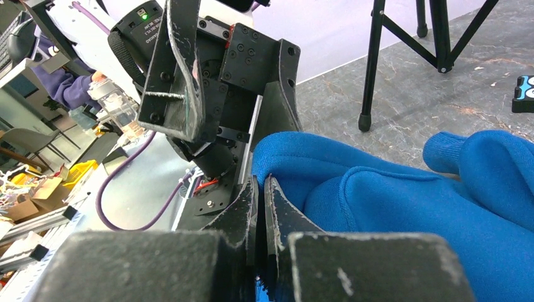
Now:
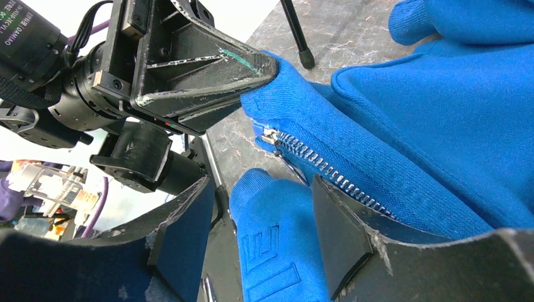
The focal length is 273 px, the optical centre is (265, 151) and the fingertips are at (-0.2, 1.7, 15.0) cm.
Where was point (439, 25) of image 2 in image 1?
[463, 170]
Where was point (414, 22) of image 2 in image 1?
[446, 155]
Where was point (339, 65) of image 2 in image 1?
[387, 144]
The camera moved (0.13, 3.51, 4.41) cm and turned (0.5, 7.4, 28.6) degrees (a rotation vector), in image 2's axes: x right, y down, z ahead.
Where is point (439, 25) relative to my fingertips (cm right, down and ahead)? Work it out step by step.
Match in image 1: (463, 170)
Lens distortion: small
With the camera's turn undone = (463, 170) rotated by (-0.5, -7.4, -28.6) degrees = (402, 89)
Shift in y = 89 − 25 = 64 px
Pixels from centre = 89 − 151 = -62 px
Depth = (focal length × move down − pixels from centre × move ahead) / shift = (273 × 3.51 − (-62) × 4.41) / 64 = (958.23 − (-273.42)) / 64 = 1231.65 / 64 = 19.2 cm
Right of the camera ≈ 12.4 cm
Down from the camera ≈ -9.0 cm
From the fingertips = (right, down, depth) − fingertips = (12.4, -9.0, 19.2) − (-0.2, 1.7, 15.0) = (12.6, -10.7, 4.2) cm
Between the fingers? no
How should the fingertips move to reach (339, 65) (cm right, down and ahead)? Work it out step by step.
Match in image 1: (387, 144)
Lens distortion: small
With the camera's turn undone = (387, 144) rotated by (-0.5, -7.4, -28.6) degrees = (332, 100)
Shift in y = 100 − 65 = 35 px
Pixels from centre = 100 − 151 = -51 px
Depth = (focal length × move down − pixels from centre × move ahead) / shift = (273 × 3.51 − (-51) × 4.41) / 35 = (958.23 − (-224.91)) / 35 = 1183.14 / 35 = 33.8 cm
Right of the camera = (x − centre x) × depth / focal length = (339 − 265) × 33.8 / 273 = 9.2 cm
Down from the camera = (y − centre y) × depth / focal length = (65 − 151) × 33.8 / 273 = -10.6 cm
From the fingertips = (right, down, depth) − fingertips = (9.2, -10.6, 33.8) − (-0.2, 1.7, 15.0) = (9.4, -12.3, 18.8) cm
Between the fingers? no
